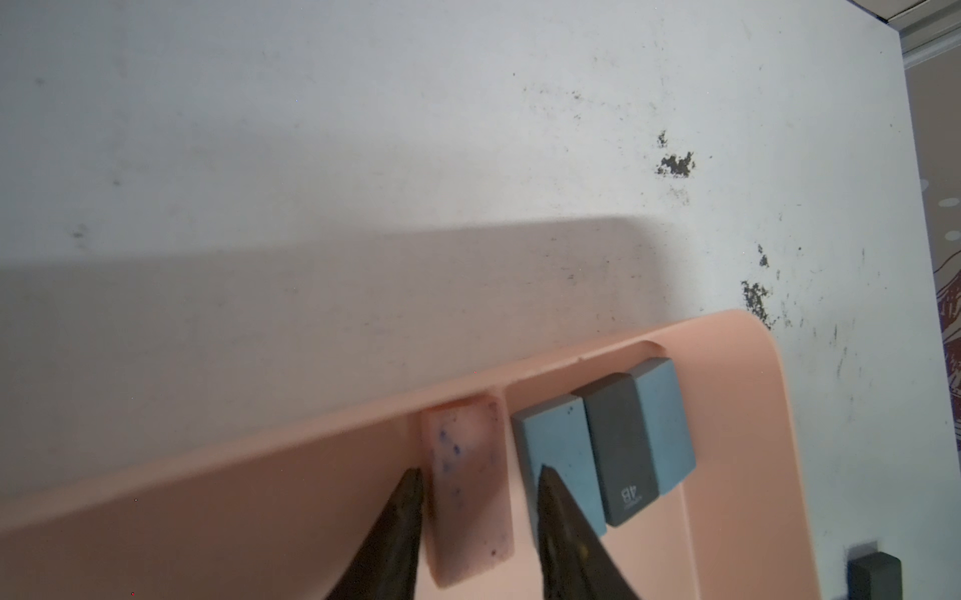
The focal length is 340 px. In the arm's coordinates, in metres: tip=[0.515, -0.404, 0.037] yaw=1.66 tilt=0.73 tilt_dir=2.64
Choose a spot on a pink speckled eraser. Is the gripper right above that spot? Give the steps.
Pink speckled eraser: at (468, 483)
Spot straight below the gripper: (473, 479)
Offset right in the picture ≈ -0.001 m
Offset up in the picture ≈ -0.001 m
Picture right, in the arm's axes = (cos(yaw), sin(yaw)) = (cos(1.66), sin(1.66)) = (-0.089, 0.996)
Picture up, in the arm's axes = (-sin(yaw), cos(yaw)) = (-0.996, -0.089)
Move = offset right × picture right + offset up × picture up = -0.001 × (-0.089, 0.996) + (-0.001) × (-0.996, -0.089) = (0.001, -0.001) m
Goal = tip + move = (0.515, -0.404) + (0.001, -0.001) = (0.516, -0.405) m
Distance to move = √(0.001² + (-0.001)²) = 0.001 m
Lined up (within 0.02 m)? 0.001 < 0.02, so yes
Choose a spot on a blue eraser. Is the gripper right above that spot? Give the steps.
Blue eraser: at (551, 446)
Spot straight below the gripper: (473, 479)
Offset right in the picture ≈ 0.028 m
Offset up in the picture ≈ 0.005 m
Picture right, in the arm's axes = (cos(yaw), sin(yaw)) = (cos(1.66), sin(1.66)) = (-0.089, 0.996)
Picture up, in the arm's axes = (-sin(yaw), cos(yaw)) = (-0.996, -0.089)
Move = offset right × picture right + offset up × picture up = 0.028 × (-0.089, 0.996) + 0.005 × (-0.996, -0.089) = (-0.007, 0.027) m
Goal = tip + move = (0.515, -0.404) + (-0.007, 0.027) = (0.508, -0.377) m
Distance to move = √((-0.007)² + 0.027²) = 0.028 m
Lined up (within 0.02 m)? 0.028 ≥ 0.02, so no
